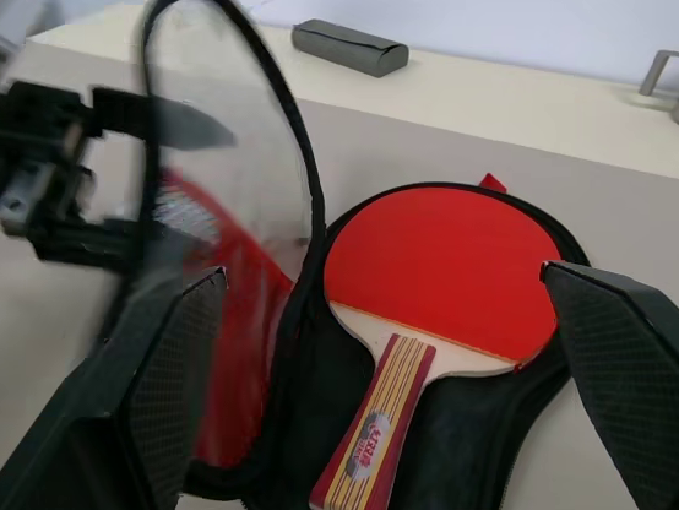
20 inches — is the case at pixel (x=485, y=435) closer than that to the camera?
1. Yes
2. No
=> 1
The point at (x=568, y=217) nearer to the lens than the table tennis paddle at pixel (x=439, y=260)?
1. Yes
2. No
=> 2
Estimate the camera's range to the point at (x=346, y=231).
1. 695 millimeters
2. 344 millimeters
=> 2
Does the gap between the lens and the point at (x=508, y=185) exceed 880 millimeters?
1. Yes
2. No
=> 2
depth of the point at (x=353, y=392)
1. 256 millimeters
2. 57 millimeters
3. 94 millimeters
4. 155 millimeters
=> 1
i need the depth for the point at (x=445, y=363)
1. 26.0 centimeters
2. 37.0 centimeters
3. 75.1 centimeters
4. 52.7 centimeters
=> 1
